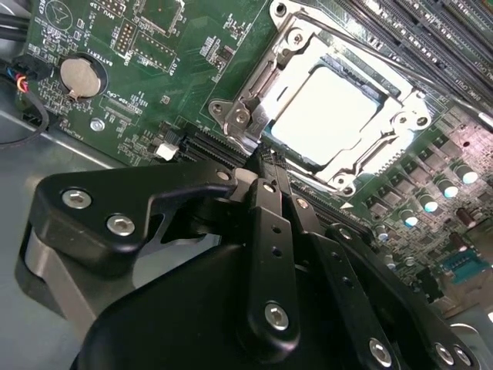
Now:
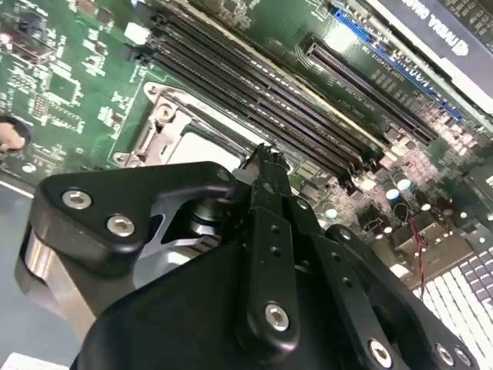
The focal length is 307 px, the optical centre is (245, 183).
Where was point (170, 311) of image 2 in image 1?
on the gripper
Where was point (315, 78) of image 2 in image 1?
out of view
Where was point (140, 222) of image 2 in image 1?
on the gripper
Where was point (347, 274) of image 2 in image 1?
on the gripper
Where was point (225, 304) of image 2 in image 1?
on the gripper
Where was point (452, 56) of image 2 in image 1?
out of view
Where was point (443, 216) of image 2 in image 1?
out of view
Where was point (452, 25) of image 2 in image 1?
out of view
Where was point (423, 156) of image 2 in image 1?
out of view
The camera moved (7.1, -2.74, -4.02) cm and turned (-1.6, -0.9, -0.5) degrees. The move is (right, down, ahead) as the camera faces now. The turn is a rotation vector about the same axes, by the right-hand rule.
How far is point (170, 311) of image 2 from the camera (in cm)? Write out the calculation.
In image 1: it moves with the camera, so can't triangulate
Estimated depth: about 6.1 cm
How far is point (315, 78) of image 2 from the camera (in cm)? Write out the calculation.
In image 1: out of view, so can't triangulate
Estimated depth: about 16.3 cm
